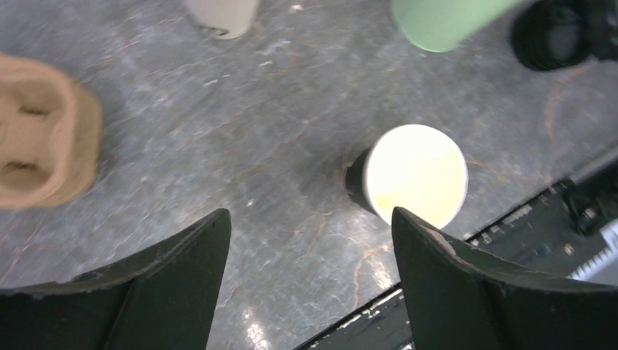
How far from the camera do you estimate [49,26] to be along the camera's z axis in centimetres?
29.6

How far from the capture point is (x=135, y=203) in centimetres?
30.7

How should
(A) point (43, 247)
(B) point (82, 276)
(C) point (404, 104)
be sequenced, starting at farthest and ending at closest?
(C) point (404, 104) > (A) point (43, 247) > (B) point (82, 276)

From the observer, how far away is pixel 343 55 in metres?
0.358

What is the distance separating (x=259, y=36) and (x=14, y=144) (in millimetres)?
238

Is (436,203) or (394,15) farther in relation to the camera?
(394,15)

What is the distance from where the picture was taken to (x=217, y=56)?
32.9cm

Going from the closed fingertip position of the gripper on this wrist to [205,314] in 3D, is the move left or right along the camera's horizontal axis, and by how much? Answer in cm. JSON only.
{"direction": "left", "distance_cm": 3.7}

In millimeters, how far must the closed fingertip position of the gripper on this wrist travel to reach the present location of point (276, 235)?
195

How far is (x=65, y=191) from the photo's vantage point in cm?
23.5

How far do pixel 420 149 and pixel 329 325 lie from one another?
21.8cm

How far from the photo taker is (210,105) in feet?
1.067

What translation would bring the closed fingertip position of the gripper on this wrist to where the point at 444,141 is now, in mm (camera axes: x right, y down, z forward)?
(109, -47, 110)

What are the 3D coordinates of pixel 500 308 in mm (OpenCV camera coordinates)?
(37, 26, 61)

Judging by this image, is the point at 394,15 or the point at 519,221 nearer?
the point at 394,15

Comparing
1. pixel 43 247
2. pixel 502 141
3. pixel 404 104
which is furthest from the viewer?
pixel 502 141

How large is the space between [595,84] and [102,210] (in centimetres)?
63.4

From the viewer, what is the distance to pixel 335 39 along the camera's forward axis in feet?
1.171

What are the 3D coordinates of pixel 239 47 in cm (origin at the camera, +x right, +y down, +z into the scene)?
(-7.9, -13.6, 33.4)

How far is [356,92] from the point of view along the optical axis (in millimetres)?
360

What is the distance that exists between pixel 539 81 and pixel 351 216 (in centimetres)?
31.8

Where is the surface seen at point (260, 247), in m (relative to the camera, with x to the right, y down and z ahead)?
(-0.056, 0.075, 0.332)

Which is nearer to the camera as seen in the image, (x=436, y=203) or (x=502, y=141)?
(x=436, y=203)

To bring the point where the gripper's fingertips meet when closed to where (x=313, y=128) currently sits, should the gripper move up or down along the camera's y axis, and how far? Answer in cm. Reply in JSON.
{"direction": "up", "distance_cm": 7.1}

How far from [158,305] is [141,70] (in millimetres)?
303

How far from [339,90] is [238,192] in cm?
15.9

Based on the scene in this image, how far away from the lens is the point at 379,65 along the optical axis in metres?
0.367
